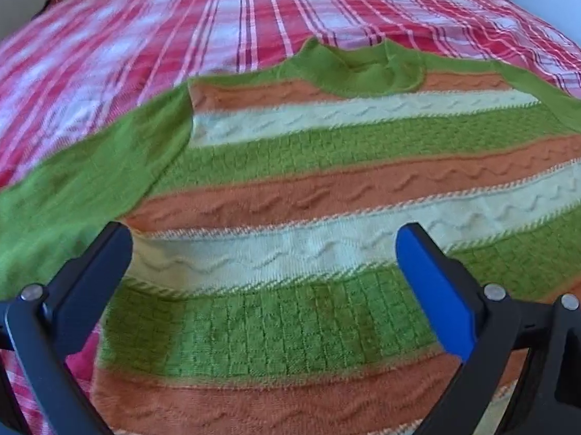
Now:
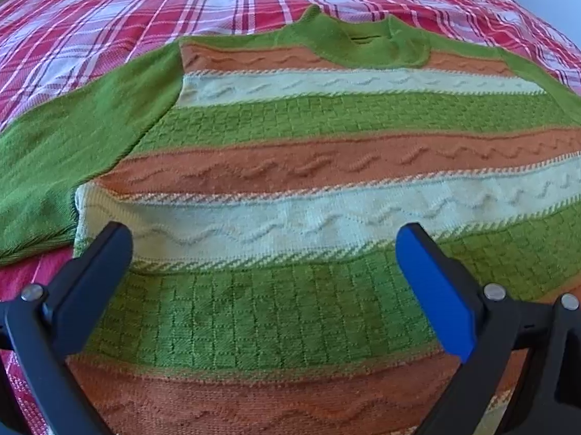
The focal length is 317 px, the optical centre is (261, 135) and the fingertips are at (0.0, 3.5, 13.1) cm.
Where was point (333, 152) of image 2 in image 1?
[331, 183]
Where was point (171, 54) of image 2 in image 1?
[181, 96]
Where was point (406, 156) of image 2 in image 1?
[398, 183]
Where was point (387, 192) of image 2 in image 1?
[379, 218]
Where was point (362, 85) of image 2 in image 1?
[359, 116]
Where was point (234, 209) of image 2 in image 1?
[245, 240]
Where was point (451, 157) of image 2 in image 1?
[441, 180]
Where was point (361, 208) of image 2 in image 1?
[356, 234]
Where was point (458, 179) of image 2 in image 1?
[447, 201]
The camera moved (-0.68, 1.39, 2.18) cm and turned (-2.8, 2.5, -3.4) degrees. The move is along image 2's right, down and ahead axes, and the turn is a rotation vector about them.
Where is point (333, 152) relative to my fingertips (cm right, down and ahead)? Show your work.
Match in image 1: (331, 183)
Lens distortion: small
Corrected for the turn = (331, 183) rotated by (2.8, -2.5, 3.4) degrees = (314, 171)
Parallax in x = 314 - 333 = -19 px
Pixels from centre = 314 - 261 = 53 px
Depth = (focal length * move right - pixels from centre * move ahead) / parallax = (317 * (-0.68) - 53 * 2.18) / (-19) = (-215.56 - 115.54) / (-19) = -331.1 / (-19) = 17.4 cm
Right of the camera = (x - centre x) * depth / focal length = (333 - 261) * 17.4 / 317 = 4.0 cm
Down from the camera = (y - centre y) * depth / focal length = (152 - 135) * 17.4 / 317 = 0.9 cm
From the fingertips = (right, down, depth) - fingertips = (4.0, 0.9, 17.4) - (0.0, 3.5, 13.1) = (4.0, -2.6, 4.3) cm
Between the fingers? no
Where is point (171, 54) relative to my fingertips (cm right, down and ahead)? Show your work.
Match in image 1: (181, 96)
Lens distortion: too large to triangulate
Depth ≈ 26.5 cm
Right of the camera ≈ -7.9 cm
Down from the camera ≈ -7.1 cm
From the fingertips = (right, down, depth) - fingertips = (-7.9, -7.1, 26.5) - (0.0, 3.5, 13.1) = (-7.9, -10.6, 13.4) cm
Between the fingers? no
